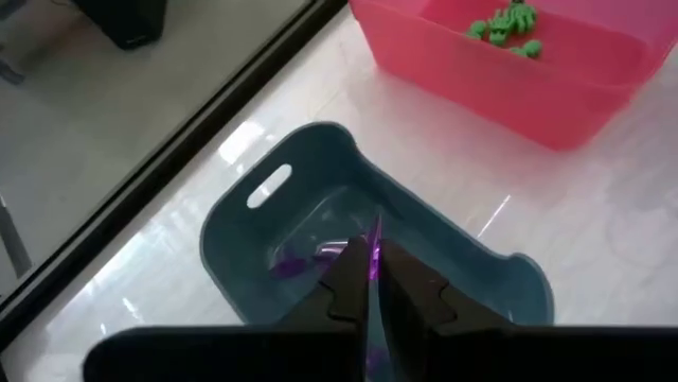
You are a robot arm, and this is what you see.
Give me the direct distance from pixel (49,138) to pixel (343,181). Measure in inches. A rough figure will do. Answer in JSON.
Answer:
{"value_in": 87}
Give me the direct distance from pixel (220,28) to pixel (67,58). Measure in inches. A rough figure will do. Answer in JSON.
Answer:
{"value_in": 42}
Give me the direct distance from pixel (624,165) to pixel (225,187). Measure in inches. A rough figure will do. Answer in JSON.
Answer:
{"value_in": 11}
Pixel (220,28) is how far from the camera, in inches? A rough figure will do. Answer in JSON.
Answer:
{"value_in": 71}
